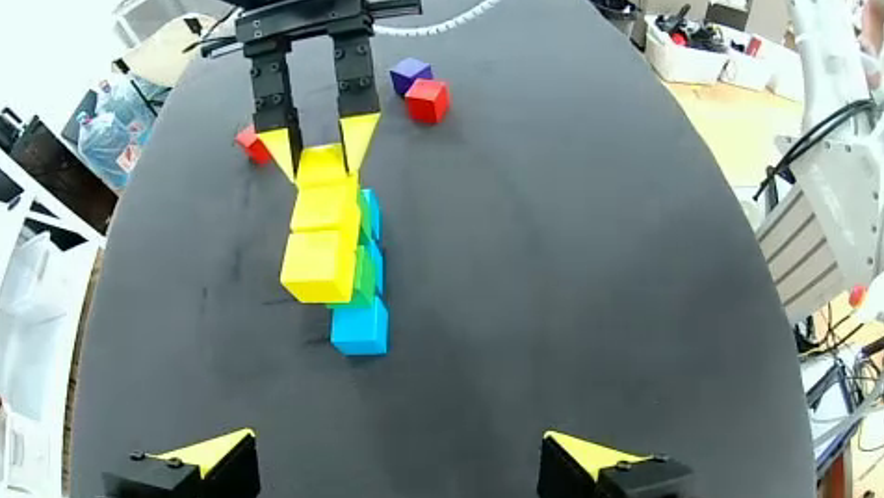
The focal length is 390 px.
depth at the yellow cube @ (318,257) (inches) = 7.8
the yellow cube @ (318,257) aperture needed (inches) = 1.5
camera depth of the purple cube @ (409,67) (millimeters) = 346
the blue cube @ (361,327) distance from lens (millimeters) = 241
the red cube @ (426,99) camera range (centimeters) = 32.2
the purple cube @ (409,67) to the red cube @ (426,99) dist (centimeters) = 5.9
